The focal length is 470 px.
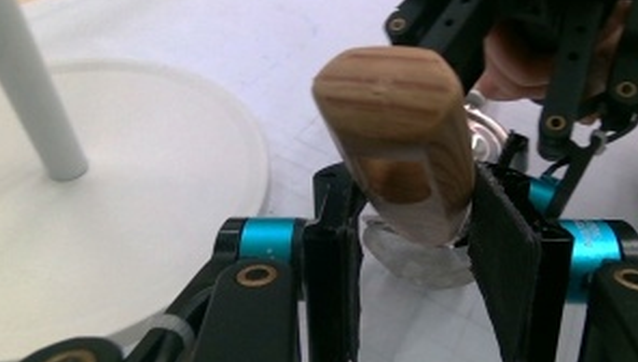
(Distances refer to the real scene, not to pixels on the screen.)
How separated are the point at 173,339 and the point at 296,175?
8.55 inches

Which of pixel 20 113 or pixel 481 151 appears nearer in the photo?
pixel 20 113

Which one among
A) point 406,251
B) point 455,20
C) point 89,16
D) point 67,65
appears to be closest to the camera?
point 455,20

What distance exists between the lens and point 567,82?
137 millimetres

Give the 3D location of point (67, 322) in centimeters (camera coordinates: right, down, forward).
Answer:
(-10.3, 5.8, 20.4)

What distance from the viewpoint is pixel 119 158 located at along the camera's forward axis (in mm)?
270

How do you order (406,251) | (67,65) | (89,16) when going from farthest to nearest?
(89,16) → (67,65) → (406,251)

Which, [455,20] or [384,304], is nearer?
[455,20]

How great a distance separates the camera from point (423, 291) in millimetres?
232

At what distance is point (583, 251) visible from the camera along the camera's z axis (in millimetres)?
74

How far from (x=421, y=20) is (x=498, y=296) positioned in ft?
0.395

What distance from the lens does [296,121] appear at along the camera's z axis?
0.318 meters

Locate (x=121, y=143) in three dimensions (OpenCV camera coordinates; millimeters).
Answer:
(-111, -22, 278)

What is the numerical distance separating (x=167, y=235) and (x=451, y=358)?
0.148 meters

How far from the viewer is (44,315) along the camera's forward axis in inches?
8.12

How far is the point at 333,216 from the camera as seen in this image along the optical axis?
0.275ft

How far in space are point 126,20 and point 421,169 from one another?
0.380m

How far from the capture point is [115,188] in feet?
0.838

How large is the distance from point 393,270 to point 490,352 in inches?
2.33

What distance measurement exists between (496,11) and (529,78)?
0.039 metres

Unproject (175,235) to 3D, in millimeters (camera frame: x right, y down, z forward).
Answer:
(-69, 27, 237)

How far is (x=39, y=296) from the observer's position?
21.2cm
